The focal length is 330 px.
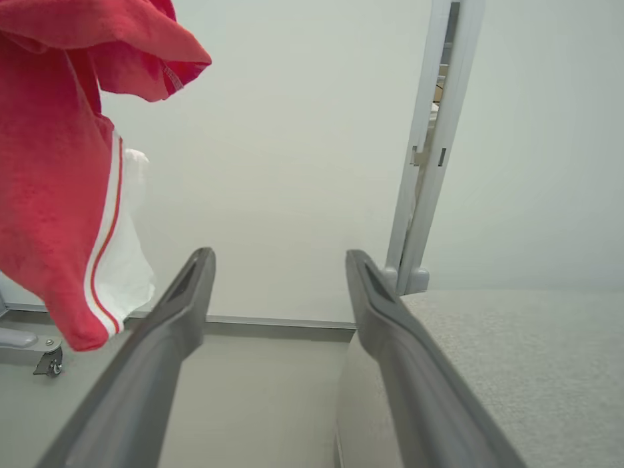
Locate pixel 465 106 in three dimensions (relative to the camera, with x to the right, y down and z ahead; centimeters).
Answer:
(23.7, -19.8, 57.0)

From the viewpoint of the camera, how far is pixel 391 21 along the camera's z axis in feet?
1.745

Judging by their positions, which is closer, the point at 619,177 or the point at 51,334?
the point at 619,177

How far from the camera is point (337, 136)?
23.18 inches

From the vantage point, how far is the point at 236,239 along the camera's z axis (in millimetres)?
652

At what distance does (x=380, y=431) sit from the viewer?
30.8 centimetres

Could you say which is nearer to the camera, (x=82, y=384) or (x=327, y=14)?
(x=327, y=14)

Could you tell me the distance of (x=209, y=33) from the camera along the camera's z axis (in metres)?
0.529

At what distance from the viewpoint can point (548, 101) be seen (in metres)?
0.563

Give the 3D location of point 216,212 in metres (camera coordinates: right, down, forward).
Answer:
(-0.185, -0.042, 0.634)

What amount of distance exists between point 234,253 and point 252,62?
34.1cm

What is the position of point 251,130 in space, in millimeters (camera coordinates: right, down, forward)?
(-106, -179, 583)

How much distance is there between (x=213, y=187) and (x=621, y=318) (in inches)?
23.75

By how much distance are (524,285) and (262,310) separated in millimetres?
505

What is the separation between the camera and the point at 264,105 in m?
0.569

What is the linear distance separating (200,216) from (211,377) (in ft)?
1.146

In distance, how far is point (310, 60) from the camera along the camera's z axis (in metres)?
0.548

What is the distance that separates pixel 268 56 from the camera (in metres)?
0.543

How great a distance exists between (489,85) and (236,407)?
27.58 inches

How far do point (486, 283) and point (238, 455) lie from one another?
0.541m
